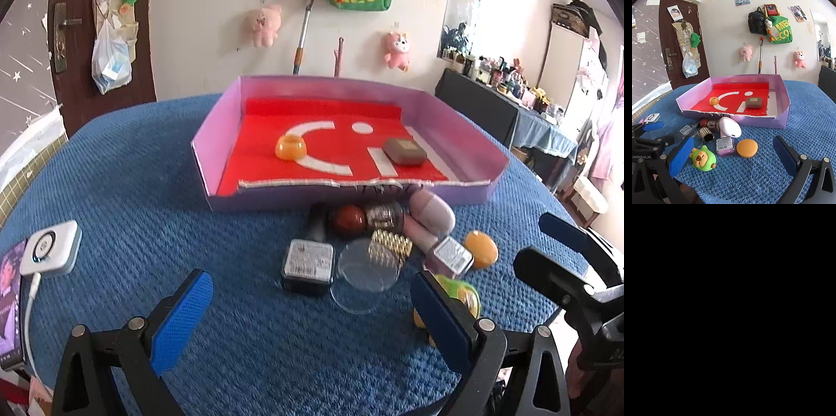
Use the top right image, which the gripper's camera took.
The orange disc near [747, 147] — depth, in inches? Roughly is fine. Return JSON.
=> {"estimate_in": 6}
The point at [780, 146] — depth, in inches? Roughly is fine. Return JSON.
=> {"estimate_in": 3}
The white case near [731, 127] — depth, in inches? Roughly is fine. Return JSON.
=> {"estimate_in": 7}
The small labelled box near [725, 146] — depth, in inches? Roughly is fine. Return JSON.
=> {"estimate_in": 6}
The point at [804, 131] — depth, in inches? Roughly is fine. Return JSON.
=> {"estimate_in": 7}
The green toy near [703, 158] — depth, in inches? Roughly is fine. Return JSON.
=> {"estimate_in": 5}
